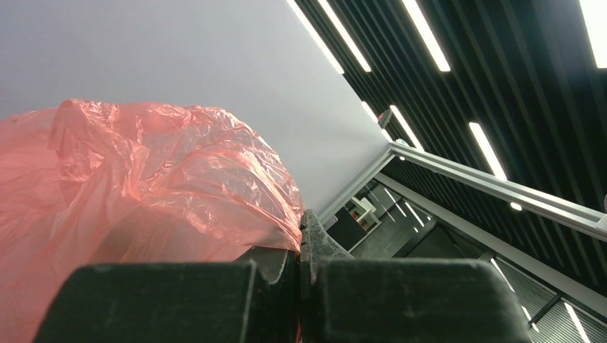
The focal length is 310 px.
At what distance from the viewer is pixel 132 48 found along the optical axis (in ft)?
2.281

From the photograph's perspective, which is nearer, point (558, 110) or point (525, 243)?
point (558, 110)

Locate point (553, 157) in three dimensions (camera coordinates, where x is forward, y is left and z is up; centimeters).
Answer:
(218.7, -179.3, 11.6)

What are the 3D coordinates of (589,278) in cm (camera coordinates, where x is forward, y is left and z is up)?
(290.2, -271.4, -99.3)

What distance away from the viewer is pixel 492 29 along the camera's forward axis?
181.4 cm

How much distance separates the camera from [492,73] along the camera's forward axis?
2050 mm

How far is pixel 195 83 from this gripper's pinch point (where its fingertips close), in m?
0.704

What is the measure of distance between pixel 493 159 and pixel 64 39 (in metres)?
2.987

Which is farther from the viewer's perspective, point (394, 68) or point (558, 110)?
point (394, 68)

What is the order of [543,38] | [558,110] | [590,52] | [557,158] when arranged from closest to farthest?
[590,52] < [543,38] < [558,110] < [557,158]

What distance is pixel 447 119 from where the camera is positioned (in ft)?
9.503

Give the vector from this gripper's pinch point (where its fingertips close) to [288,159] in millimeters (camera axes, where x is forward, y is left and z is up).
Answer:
(739, 40, 58)

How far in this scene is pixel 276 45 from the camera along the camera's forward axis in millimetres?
794

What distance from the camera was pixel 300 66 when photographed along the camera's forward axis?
82.8 centimetres

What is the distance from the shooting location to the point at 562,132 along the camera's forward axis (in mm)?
1958

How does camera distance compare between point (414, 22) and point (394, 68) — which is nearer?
point (414, 22)

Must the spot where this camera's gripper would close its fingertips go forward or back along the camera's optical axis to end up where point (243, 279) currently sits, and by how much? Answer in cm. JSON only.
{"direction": "back", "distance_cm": 11.4}

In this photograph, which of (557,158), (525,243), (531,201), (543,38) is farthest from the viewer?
(525,243)

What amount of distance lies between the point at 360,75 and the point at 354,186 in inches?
121.69

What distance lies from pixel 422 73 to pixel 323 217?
2245 mm

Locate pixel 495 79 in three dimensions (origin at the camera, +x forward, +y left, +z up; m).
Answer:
(2.074, -1.304, 0.638)

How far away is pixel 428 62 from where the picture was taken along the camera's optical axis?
2.509 meters

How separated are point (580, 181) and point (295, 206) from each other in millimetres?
2774

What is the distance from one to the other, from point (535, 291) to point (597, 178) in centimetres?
211.8

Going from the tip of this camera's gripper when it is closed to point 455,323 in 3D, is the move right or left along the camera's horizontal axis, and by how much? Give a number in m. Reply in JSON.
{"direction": "right", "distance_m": 0.017}

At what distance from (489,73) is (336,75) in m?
1.719

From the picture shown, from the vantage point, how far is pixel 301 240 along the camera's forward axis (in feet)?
0.319
